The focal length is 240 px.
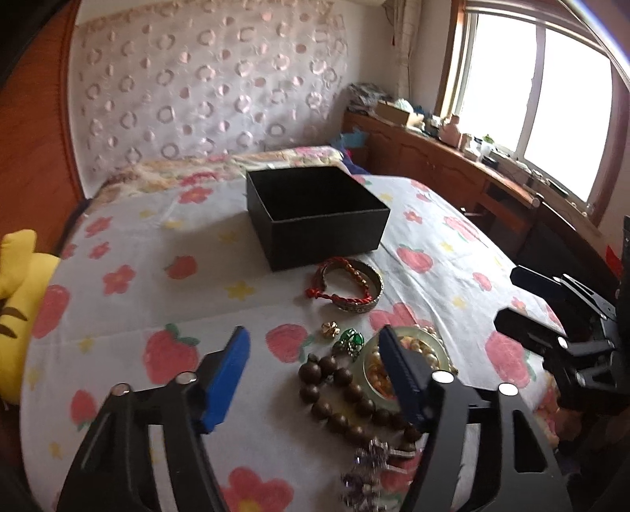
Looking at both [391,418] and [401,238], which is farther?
[401,238]

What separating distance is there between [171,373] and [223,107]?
2.018m

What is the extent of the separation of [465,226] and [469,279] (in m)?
0.158

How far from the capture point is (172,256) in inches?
9.00

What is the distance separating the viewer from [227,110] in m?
1.544

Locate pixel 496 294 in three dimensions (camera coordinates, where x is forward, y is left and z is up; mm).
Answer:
(248, -236, -34)

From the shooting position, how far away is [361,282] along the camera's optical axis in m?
0.229

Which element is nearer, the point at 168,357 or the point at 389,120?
the point at 168,357

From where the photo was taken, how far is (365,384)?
0.492 feet

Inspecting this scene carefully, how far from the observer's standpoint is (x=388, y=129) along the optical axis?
61.33 inches

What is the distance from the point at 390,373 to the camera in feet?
0.304

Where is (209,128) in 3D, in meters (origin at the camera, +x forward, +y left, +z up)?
(1.587, 0.849, 1.119)

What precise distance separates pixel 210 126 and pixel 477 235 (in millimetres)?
1981

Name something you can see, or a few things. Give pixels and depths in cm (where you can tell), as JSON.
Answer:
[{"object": "flowered bedsheet", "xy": [158, 299], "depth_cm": 18.7}, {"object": "green ring", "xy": [351, 341]}, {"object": "red cord bracelet", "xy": [335, 294]}, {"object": "gold ring", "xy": [330, 329]}, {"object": "silver bangle", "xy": [366, 305]}, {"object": "open black box", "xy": [315, 221], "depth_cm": 20.7}]

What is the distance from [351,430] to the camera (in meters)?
0.125

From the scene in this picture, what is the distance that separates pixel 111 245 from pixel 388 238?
0.361 m

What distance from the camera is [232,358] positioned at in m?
0.089
